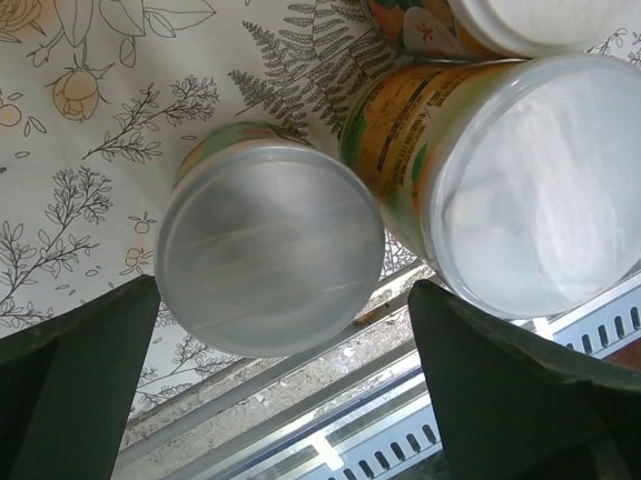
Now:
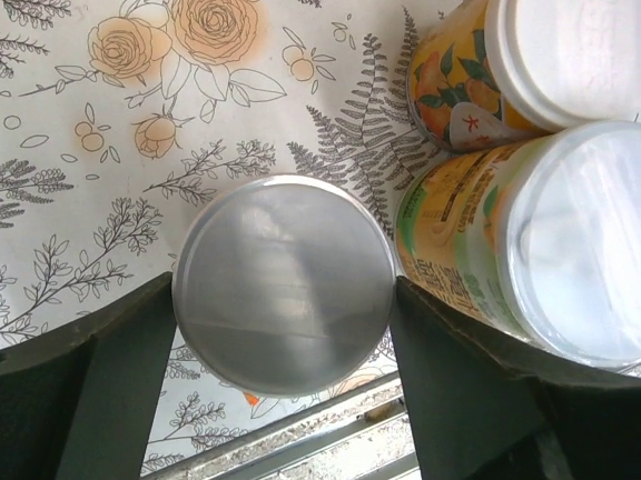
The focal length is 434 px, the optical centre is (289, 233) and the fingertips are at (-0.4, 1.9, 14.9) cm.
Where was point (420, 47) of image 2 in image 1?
out of view
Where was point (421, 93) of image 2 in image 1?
out of view
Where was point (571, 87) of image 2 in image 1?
[537, 3]
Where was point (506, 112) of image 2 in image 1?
[460, 31]
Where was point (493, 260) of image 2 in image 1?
[420, 232]
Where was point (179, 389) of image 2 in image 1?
[174, 333]
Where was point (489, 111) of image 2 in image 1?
[443, 23]
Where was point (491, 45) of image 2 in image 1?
out of view
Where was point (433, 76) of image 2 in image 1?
out of view
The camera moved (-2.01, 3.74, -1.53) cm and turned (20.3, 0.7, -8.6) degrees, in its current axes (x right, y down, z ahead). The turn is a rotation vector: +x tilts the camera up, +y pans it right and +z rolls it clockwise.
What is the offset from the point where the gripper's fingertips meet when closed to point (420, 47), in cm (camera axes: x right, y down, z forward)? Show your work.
Match in image 1: out of view, so can't triangulate
Depth ≈ 19.9 cm
Right of the camera = (x - centre x) · depth / focal length = (420 - 289) · 19.9 / 434 = 6.0 cm
Down from the camera = (y - centre y) · depth / focal length = (47 - 233) · 19.9 / 434 = -8.5 cm
Offset = (right, down, depth) - fingertips = (6.0, -8.5, 19.9) - (-0.4, 1.9, 14.9) = (6.4, -10.4, 5.0) cm
Would the fingertips close on that exact spot? no
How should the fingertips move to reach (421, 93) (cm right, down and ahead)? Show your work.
Match in image 1: out of view, so can't triangulate
Depth ≈ 18.9 cm
Right of the camera = (x - centre x) · depth / focal length = (421 - 289) · 18.9 / 434 = 5.7 cm
Down from the camera = (y - centre y) · depth / focal length = (93 - 233) · 18.9 / 434 = -6.1 cm
Offset = (right, down, depth) - fingertips = (5.7, -6.1, 18.9) - (-0.4, 1.9, 14.9) = (6.1, -8.0, 4.0) cm
Would the fingertips close on that exact spot? no
